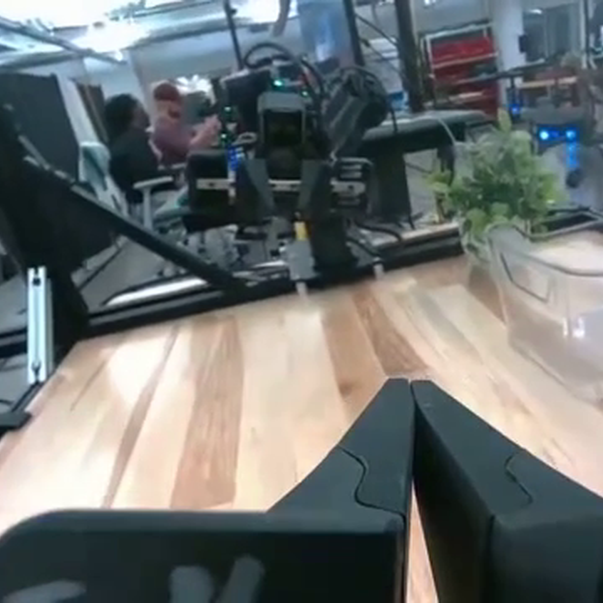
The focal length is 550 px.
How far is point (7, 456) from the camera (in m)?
0.48
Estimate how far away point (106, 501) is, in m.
0.39
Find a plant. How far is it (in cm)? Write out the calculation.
Location: (506, 193)
Endpoints: (453, 216), (538, 157)
Span in pixels = √((538 − 453)² + (216 − 157)²) = 103 px
Physical span ≈ 12.0 cm
Distance from the camera = focal length × physical span ÷ span in pixels = 550 × 12.0 ÷ 103 = 64.1 cm
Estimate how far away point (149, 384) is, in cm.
56.4
